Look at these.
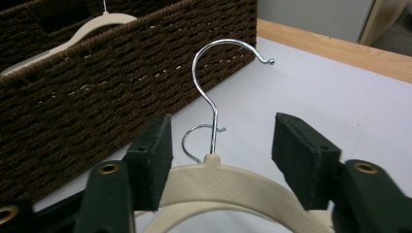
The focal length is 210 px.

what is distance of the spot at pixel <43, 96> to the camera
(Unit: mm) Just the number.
172
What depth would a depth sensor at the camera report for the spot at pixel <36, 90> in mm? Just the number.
167
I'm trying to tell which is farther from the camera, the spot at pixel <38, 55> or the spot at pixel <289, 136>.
spot at pixel <38, 55>
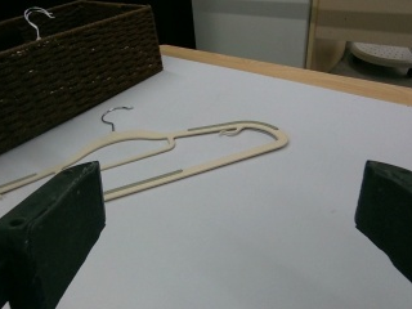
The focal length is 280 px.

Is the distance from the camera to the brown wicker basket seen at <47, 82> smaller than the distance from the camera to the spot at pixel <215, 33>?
yes
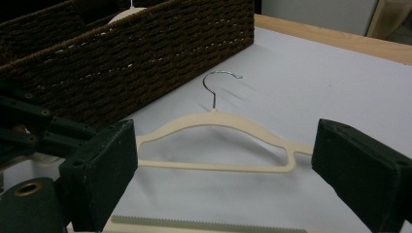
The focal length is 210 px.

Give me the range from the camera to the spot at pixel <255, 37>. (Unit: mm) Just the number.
421
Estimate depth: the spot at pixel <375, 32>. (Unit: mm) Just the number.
1181
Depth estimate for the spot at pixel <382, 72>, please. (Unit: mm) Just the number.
283
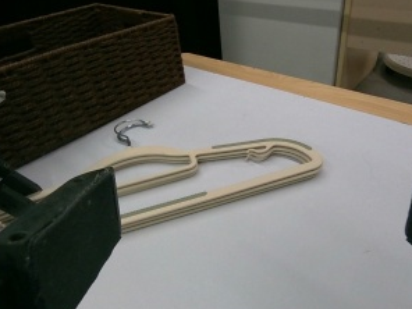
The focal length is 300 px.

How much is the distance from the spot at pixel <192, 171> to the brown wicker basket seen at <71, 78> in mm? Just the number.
219
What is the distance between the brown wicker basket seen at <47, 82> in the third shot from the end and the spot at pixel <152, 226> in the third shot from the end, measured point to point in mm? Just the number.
289
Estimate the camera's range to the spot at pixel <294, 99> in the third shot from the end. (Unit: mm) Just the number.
417
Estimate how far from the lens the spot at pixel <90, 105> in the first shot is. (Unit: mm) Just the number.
200
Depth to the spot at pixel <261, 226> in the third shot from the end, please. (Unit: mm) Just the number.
253
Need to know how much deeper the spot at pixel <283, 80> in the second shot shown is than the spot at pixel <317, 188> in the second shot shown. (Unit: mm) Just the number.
190
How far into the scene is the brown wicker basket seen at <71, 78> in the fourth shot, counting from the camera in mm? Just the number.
431
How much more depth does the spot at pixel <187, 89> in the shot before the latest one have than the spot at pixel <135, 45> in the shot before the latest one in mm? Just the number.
66
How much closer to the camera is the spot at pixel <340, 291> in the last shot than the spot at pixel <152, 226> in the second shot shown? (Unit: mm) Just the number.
44
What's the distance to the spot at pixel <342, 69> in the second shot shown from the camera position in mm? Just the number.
1765
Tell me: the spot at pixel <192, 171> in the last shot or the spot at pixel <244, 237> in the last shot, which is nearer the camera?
spot at pixel <244, 237> in the last shot
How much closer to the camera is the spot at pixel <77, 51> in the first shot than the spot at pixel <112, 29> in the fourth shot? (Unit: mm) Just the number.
489
